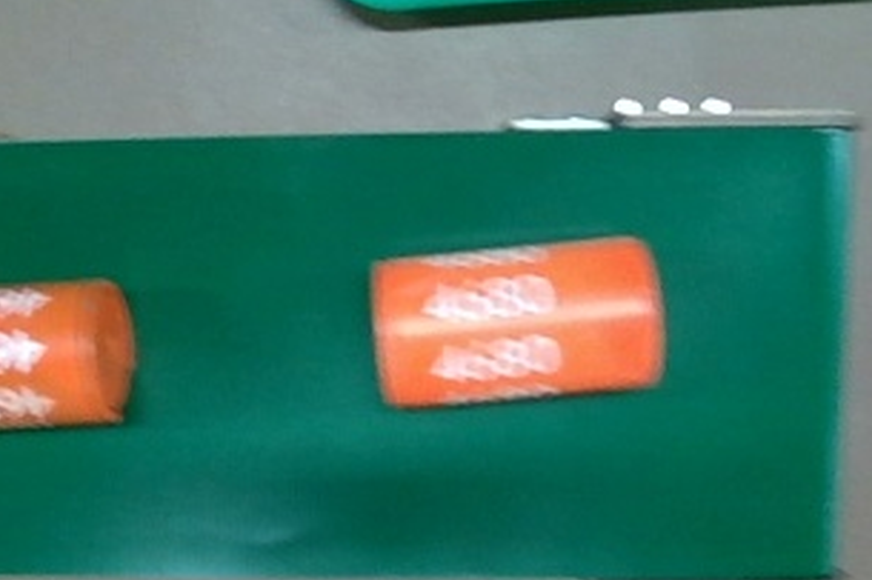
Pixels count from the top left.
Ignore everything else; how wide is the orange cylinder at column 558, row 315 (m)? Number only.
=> 0.045
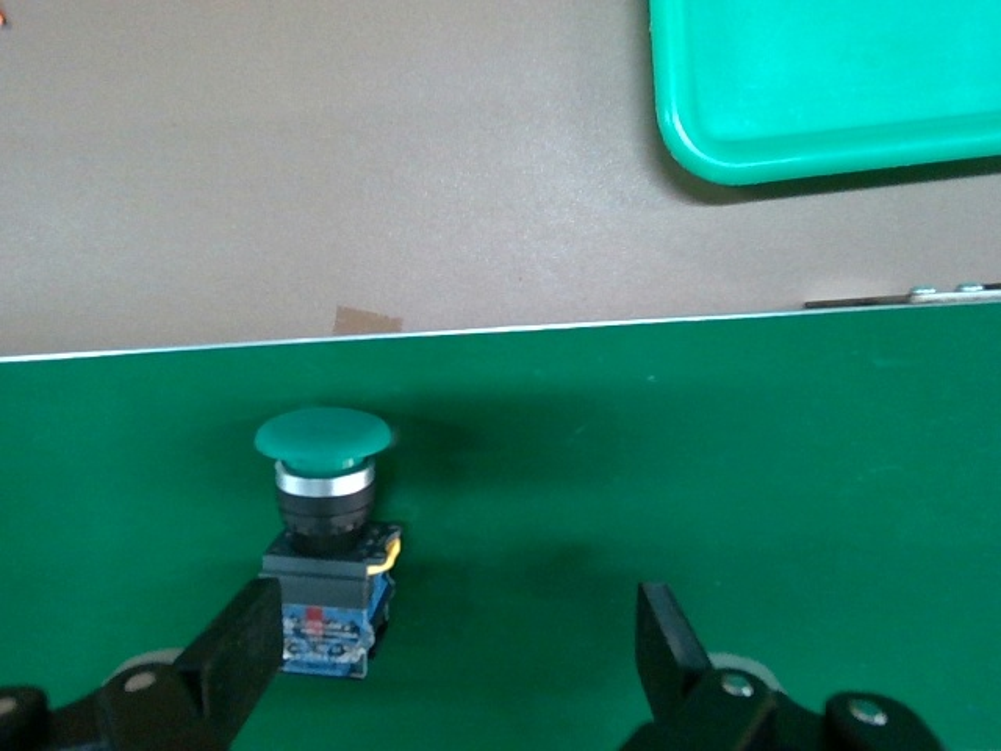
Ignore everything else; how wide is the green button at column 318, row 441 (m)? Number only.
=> 0.039
